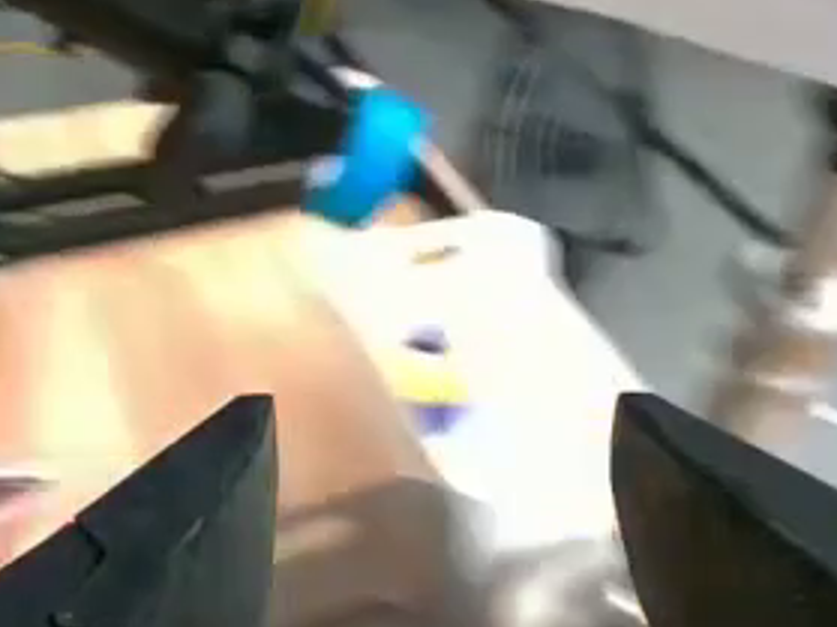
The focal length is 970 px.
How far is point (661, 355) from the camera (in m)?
1.89
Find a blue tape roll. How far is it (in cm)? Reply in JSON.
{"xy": [364, 178], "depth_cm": 43.7}
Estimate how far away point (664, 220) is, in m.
2.24
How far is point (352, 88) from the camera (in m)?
0.43
